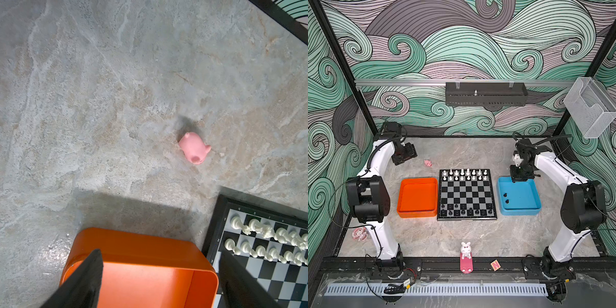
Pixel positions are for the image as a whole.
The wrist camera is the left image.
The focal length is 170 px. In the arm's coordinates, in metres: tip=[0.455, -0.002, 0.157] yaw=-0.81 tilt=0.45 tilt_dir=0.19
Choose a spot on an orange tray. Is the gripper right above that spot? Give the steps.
Orange tray: at (138, 242)
Where the gripper would land: (130, 188)
Error right in the picture ~ 0.009 m
Error up in the picture ~ -0.062 m
Picture right, in the arm's axes = (cos(yaw), sin(yaw)) = (cos(-0.81), sin(-0.81)) = (0.689, -0.724)
Picture up, in the arm's axes = (-sin(yaw), cos(yaw)) = (0.724, 0.689)
Move = error right * picture right + error up * picture up = 0.009 * (0.689, -0.724) + (-0.062) * (0.724, 0.689) = (-0.039, -0.049) m
Goal = tip + move = (0.455, -0.002) + (-0.039, -0.049) = (0.416, -0.051) m
Distance to move = sqrt((-0.039)**2 + (-0.049)**2) = 0.063 m
Lined up (within 0.02 m)? 0.063 >= 0.02, so no
